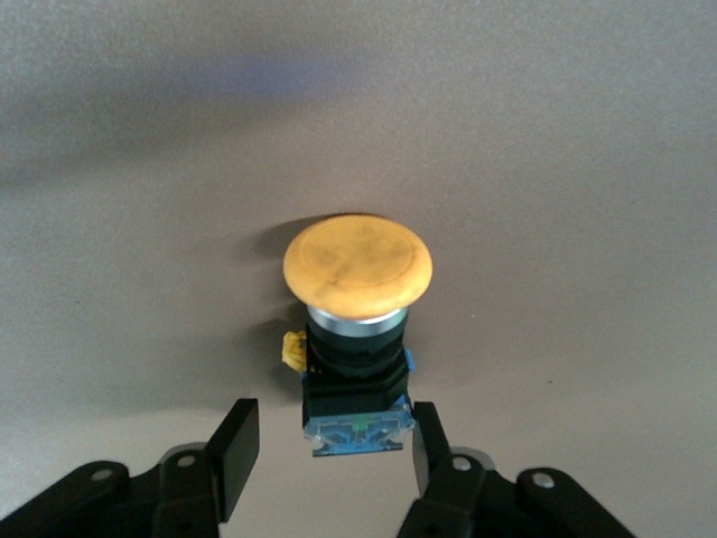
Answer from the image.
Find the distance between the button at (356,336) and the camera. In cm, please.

11.3 cm

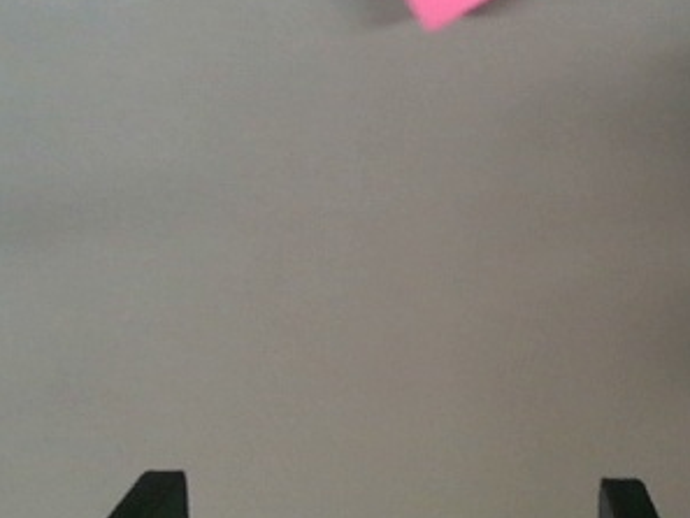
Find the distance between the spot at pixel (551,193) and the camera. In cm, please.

49.3 cm

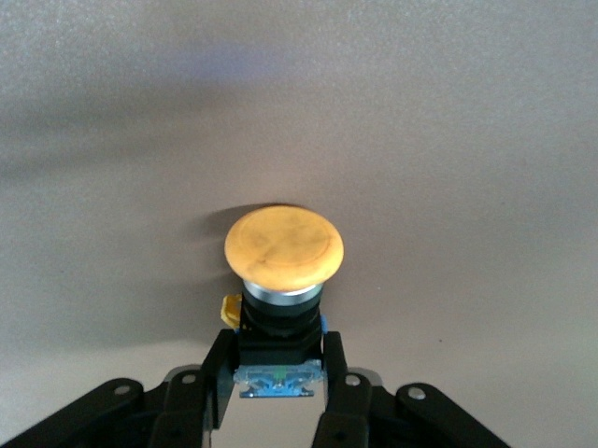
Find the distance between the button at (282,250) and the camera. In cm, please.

11.5 cm

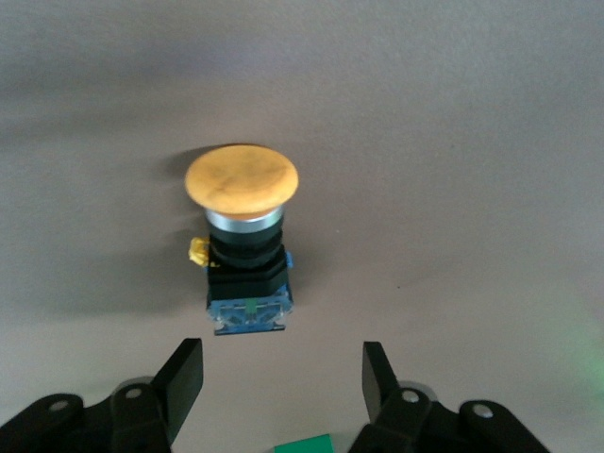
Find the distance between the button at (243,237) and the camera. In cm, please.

13.1 cm

